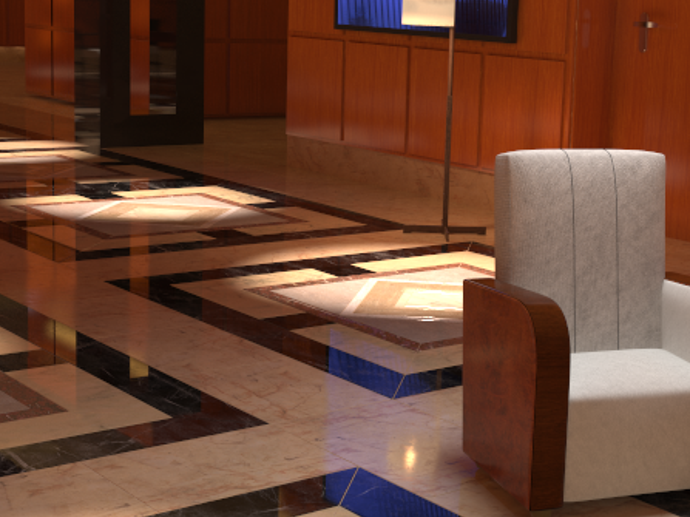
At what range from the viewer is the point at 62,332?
5.72 metres

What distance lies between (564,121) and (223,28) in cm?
687

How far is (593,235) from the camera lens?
13.3 ft

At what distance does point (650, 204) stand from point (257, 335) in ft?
6.90

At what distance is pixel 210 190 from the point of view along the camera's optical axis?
31.8 ft

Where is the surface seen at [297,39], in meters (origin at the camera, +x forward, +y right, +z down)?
(10.82, -0.37, -1.72)

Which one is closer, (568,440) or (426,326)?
(568,440)

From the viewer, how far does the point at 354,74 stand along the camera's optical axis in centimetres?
1024

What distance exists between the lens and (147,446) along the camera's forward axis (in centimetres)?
434

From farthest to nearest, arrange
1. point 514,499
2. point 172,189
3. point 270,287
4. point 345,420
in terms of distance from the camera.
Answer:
point 172,189 → point 270,287 → point 345,420 → point 514,499

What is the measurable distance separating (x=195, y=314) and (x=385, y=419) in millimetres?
1661

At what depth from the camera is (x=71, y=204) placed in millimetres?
8940

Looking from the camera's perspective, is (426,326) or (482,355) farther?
(426,326)

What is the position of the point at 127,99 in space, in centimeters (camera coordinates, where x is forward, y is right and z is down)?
(1201, -185, -137)

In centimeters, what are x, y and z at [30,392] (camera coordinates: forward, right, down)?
(489, -107, 46)

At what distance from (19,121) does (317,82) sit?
4.46 m

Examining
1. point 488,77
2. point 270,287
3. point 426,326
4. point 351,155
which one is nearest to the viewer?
point 426,326

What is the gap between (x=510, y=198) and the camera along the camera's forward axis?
403cm

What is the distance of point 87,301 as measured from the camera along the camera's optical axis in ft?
20.6

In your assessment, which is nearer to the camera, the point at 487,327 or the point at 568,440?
the point at 568,440

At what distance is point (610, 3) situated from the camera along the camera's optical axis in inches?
332

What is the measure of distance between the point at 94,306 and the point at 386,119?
4.20 m

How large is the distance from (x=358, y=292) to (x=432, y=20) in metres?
1.92
